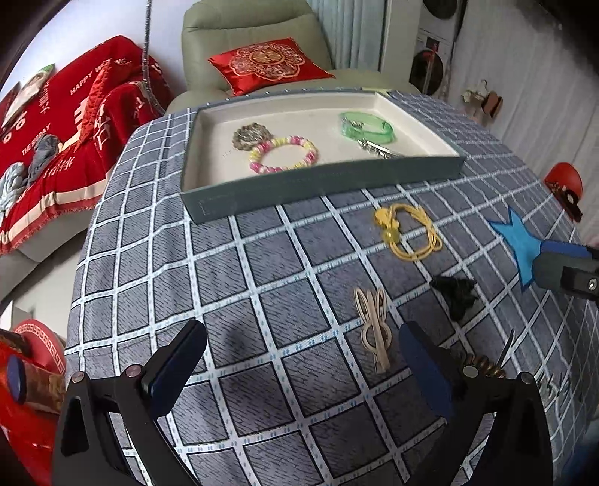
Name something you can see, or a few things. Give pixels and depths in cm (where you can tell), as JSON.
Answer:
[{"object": "counter", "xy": [262, 299], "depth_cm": 14.2}, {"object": "black clip", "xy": [455, 295], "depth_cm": 13.1}, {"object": "yellow cord bracelet", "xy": [410, 232]}, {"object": "beige hair clip", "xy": [374, 329], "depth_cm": 13.0}]

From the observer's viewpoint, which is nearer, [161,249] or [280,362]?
[280,362]

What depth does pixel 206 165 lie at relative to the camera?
0.22 meters

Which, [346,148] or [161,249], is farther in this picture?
[346,148]

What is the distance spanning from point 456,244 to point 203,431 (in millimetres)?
231

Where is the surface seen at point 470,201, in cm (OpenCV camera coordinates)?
(18.6, -6.0, 20.2)

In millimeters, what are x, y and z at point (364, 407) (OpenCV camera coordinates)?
(35, 84, 105)

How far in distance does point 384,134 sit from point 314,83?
0.66 meters

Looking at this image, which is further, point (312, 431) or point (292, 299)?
point (292, 299)

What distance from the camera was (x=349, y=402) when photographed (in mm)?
107

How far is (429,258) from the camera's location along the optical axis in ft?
0.52

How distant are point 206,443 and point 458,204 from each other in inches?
11.40

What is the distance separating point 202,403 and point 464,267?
211 millimetres

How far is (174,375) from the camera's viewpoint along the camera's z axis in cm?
7.2

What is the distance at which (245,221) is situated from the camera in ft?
0.58

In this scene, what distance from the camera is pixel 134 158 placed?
0.797 feet

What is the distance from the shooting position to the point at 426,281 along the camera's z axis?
0.487ft

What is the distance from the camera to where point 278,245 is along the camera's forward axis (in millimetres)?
164
